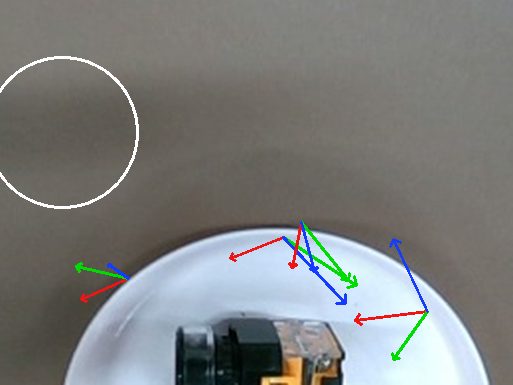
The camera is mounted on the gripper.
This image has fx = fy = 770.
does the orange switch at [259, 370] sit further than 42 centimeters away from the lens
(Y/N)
N.
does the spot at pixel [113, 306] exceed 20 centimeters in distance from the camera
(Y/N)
Y.
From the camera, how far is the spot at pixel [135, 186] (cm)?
32.3
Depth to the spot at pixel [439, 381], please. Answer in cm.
33.2
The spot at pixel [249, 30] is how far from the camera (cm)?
30.7
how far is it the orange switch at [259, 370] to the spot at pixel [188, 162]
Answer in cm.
9.0
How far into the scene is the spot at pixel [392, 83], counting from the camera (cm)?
31.0
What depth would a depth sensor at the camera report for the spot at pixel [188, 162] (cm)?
32.0
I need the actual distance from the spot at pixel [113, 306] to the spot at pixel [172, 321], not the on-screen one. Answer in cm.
2.7
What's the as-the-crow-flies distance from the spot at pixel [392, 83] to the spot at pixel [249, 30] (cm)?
6.1
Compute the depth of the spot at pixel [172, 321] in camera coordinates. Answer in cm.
33.0
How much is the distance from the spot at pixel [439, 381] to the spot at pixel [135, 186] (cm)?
15.6
